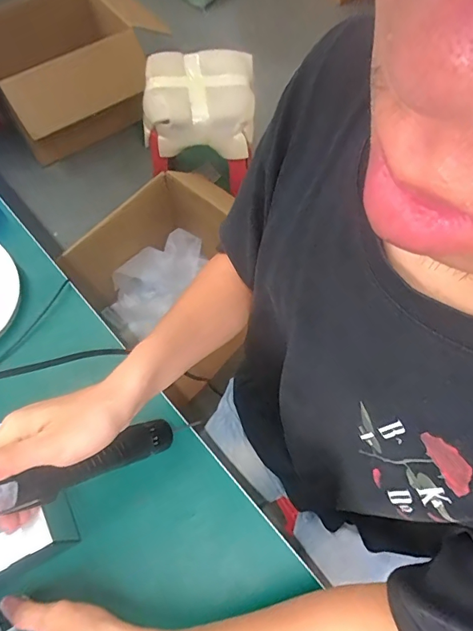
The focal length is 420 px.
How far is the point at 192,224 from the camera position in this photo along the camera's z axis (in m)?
1.293

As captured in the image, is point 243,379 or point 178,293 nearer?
point 243,379

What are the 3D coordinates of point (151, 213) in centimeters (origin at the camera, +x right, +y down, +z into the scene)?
(-24.0, -28.8, 119.7)

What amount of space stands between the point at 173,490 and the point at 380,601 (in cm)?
21.8

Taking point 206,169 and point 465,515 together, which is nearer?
point 465,515

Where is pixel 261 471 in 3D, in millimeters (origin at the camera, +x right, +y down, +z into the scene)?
(39, 238, 645)

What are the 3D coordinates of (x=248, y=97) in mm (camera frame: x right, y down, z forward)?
(34, -611, 1188)

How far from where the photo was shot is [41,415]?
327 millimetres

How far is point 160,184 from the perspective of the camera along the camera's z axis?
3.869ft

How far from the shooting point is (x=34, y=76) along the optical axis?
4.299ft

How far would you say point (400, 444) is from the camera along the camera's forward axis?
28.3cm

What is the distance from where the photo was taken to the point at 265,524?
443mm

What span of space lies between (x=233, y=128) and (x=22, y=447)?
1.081m

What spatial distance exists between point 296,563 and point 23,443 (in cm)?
29.0

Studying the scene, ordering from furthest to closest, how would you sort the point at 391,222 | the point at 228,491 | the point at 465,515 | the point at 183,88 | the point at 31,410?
the point at 183,88, the point at 228,491, the point at 31,410, the point at 465,515, the point at 391,222

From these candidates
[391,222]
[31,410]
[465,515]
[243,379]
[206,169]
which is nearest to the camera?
[391,222]

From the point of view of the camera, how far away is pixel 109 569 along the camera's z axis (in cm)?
41.6

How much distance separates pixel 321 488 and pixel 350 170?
1.148ft

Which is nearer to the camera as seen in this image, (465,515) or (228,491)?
(465,515)

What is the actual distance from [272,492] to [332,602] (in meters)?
0.311

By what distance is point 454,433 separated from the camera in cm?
23.7

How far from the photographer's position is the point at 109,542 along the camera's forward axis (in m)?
0.426

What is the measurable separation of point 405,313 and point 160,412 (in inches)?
12.96
